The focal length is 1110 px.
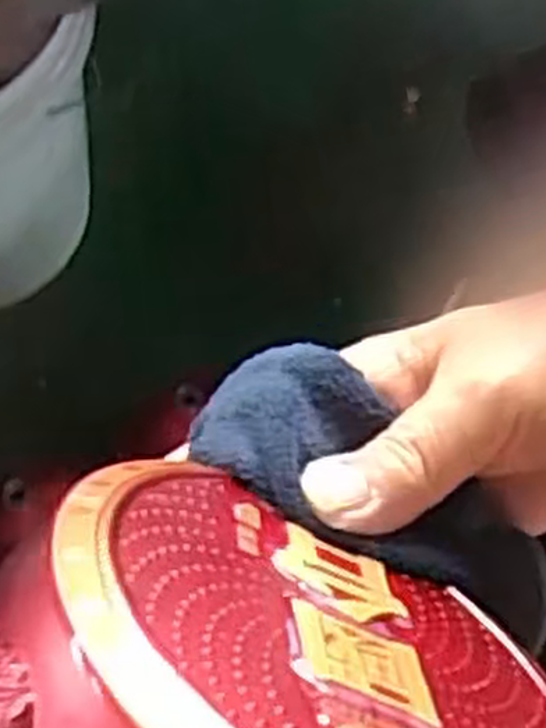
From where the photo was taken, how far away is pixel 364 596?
25.6 cm

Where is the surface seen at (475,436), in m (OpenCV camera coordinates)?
(0.050, 0.018, 0.281)

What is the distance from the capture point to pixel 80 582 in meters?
0.21

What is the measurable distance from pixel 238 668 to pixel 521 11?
138.8 centimetres

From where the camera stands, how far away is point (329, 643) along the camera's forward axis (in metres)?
0.23

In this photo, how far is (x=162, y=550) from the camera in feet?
0.76

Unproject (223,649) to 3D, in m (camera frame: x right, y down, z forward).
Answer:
(-0.010, 0.053, 0.210)

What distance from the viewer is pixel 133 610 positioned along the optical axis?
0.21 meters

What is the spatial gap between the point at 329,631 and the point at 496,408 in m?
0.08

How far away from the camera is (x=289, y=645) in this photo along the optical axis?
0.22m

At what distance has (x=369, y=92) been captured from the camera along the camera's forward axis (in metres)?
1.41

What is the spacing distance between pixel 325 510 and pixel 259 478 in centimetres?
1.8

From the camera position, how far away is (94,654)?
0.20 meters

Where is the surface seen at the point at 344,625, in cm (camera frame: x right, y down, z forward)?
(1.5, 5.5, 24.0)

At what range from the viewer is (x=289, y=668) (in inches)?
8.49
